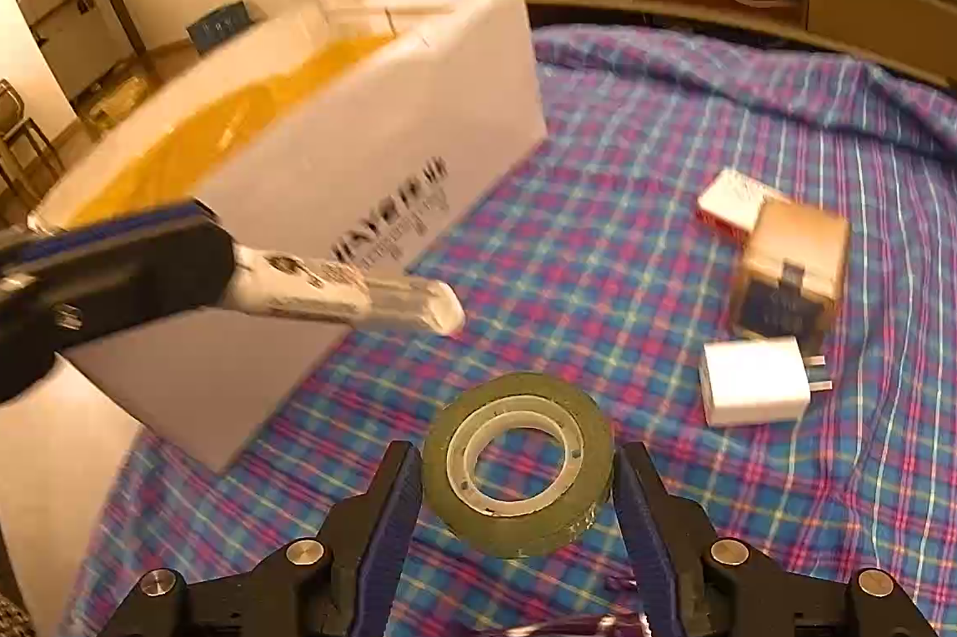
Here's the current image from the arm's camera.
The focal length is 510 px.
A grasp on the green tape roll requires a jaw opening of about 45 mm.
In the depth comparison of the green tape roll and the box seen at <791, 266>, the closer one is the green tape roll.
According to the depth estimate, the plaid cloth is 263 mm from the camera.
